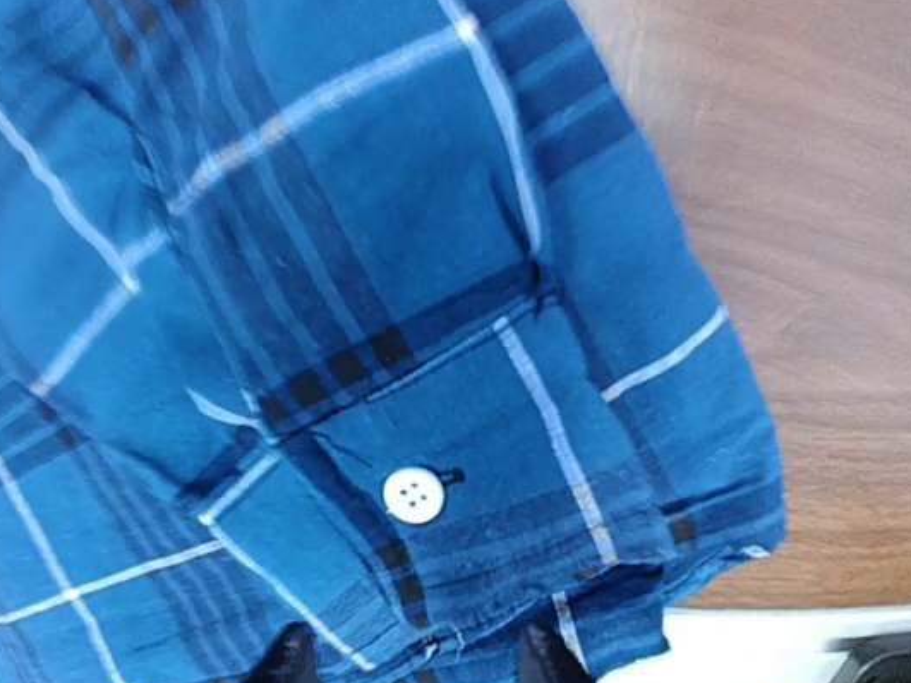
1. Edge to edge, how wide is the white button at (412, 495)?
About 1.4cm
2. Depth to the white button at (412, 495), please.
About 12.9cm
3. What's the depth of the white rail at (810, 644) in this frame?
About 14.4cm
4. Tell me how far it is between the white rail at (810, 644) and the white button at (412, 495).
About 15.0cm
